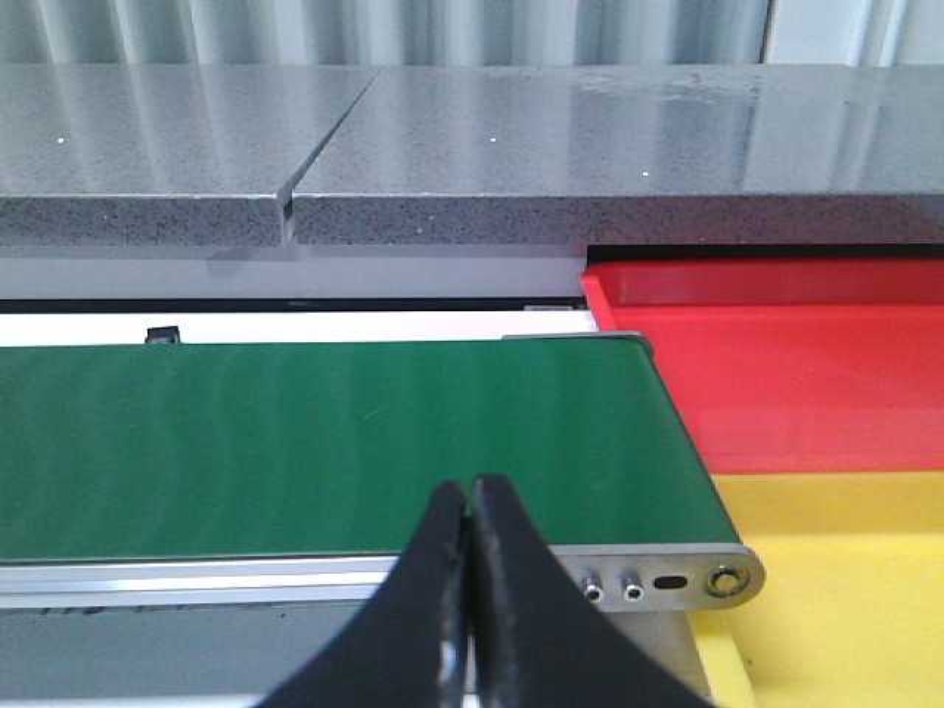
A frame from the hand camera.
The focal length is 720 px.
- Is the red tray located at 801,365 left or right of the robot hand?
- Right
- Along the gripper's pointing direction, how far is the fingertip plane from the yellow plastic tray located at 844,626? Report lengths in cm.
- 14.7 cm
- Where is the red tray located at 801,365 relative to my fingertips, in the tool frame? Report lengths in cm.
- 21.7 cm right, 11.8 cm down, 35.5 cm forward
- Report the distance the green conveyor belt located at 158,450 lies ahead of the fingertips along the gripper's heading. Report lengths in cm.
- 16.6 cm
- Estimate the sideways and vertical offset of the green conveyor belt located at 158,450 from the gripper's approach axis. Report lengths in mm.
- 131 mm left, 78 mm down
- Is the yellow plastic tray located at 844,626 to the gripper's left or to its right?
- Right
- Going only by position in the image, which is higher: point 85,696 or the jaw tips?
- The jaw tips
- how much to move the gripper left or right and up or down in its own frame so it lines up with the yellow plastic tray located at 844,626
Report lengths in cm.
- 15.3 cm right, 14.9 cm down
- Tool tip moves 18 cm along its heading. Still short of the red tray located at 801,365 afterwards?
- Yep
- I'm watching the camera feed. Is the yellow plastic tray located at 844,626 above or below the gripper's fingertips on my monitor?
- Below
